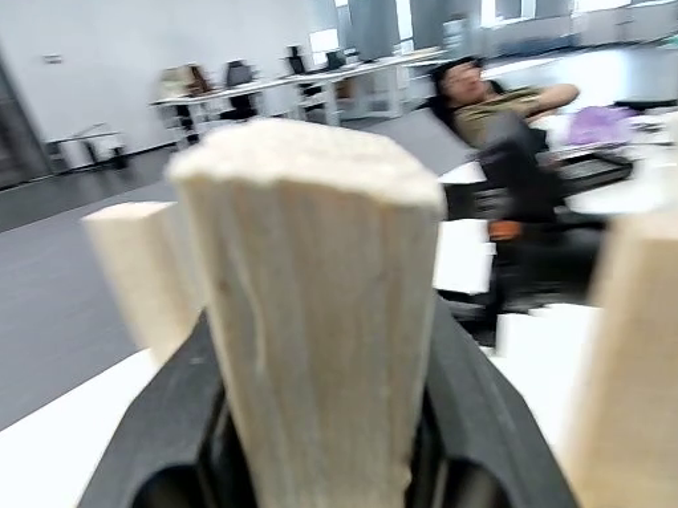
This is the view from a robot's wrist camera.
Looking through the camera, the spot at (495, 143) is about twenty-two centimetres away.
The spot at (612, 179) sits seventy centimetres from the camera.
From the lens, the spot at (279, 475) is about six centimetres away.
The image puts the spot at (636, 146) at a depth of eighty-one centimetres.
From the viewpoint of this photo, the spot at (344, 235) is five centimetres away.
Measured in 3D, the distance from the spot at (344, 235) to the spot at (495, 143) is twenty centimetres.
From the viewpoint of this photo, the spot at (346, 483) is six centimetres away.
